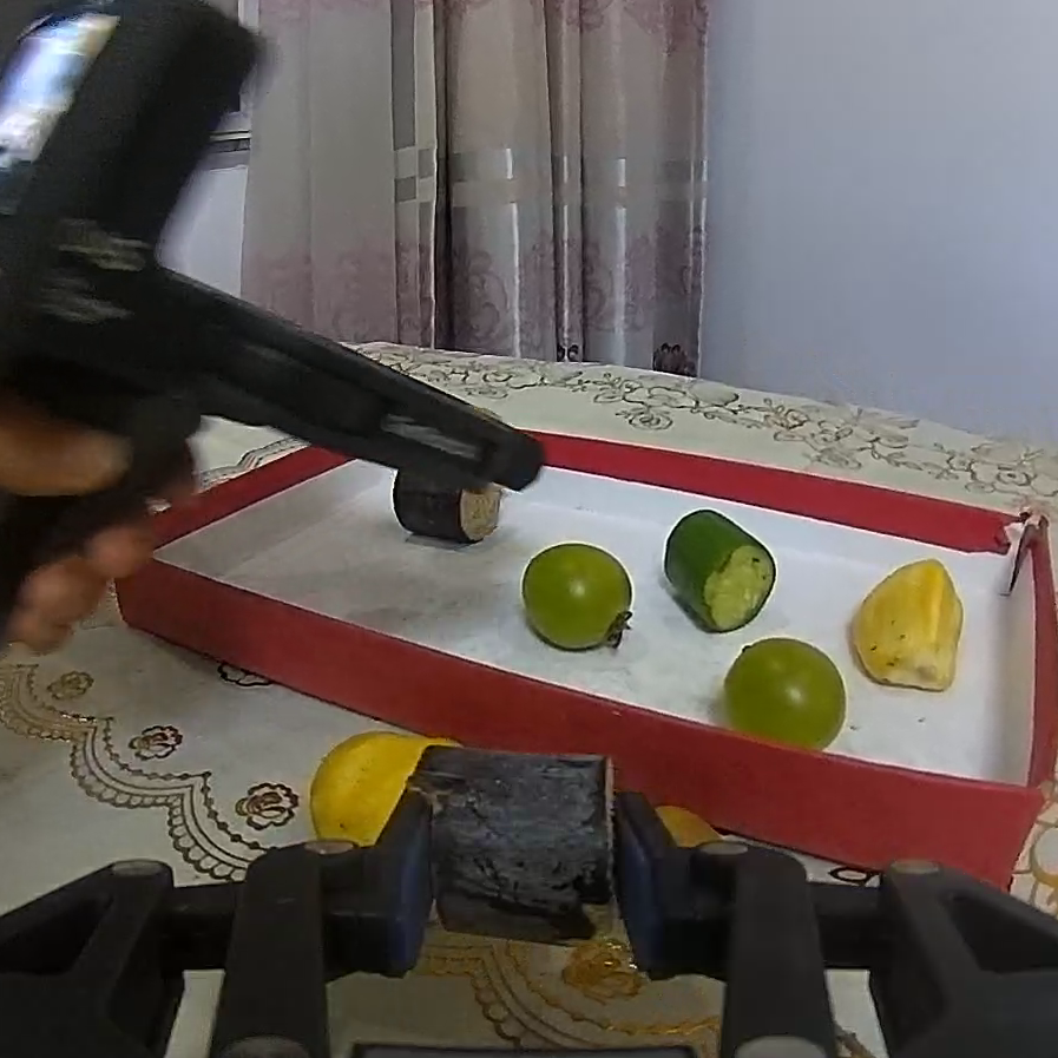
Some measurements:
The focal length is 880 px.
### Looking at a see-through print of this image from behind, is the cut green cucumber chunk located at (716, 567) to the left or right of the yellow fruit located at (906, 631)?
right

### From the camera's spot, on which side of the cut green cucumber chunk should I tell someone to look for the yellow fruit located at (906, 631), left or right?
right

